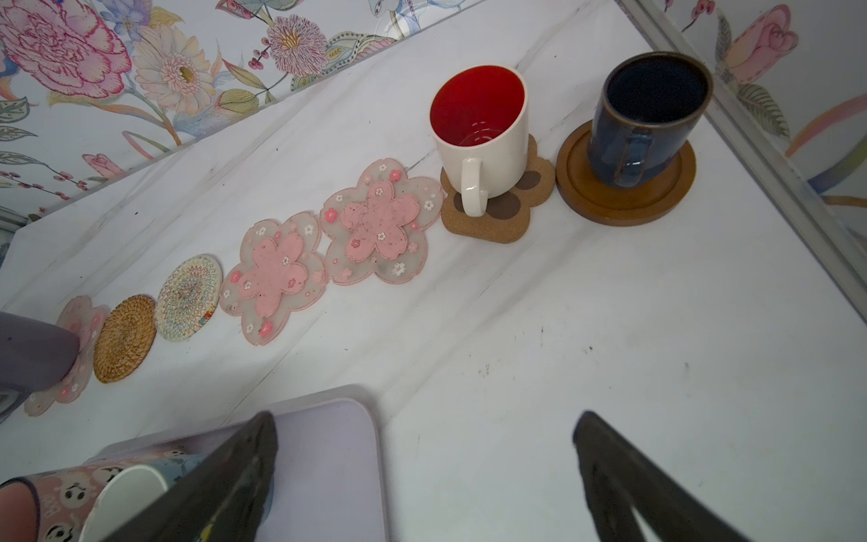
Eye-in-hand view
do i go right to grab the brown disc located at (x=624, y=202)?
=> yes
How far are the fingers' ends from the paw coaster located at (x=468, y=229)? Answer in a sentence.
=> The separation between the fingertips and the paw coaster located at (x=468, y=229) measures 9.0 inches.
3.9 inches forward along the gripper axis — would that still leave it short of the brown disc located at (x=624, y=202)?
=> yes
